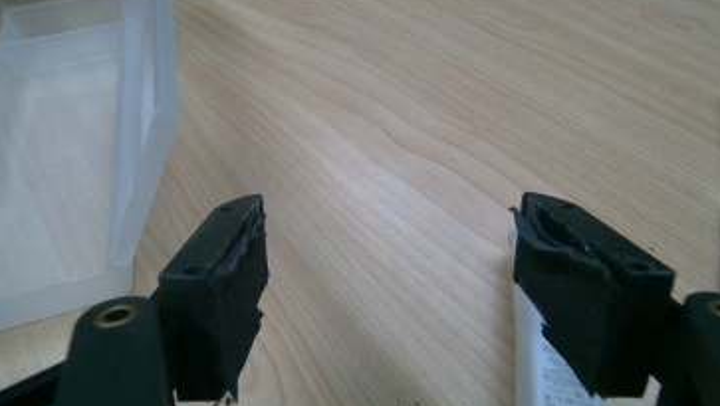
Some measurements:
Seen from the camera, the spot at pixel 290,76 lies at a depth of 9 inches.
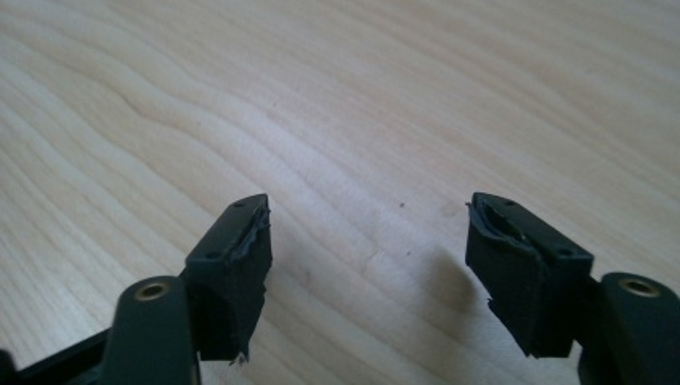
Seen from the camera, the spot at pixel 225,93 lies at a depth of 6 inches.
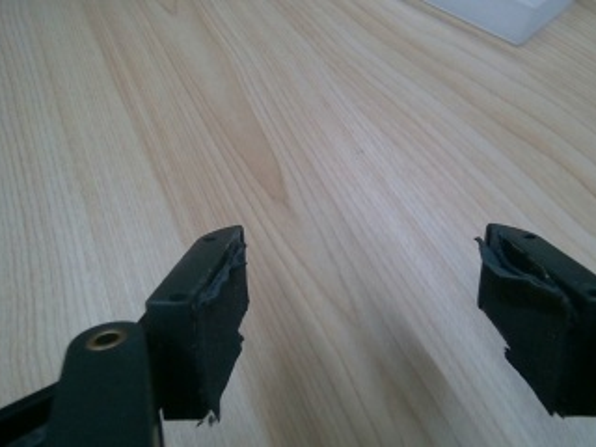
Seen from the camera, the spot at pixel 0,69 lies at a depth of 8 inches.
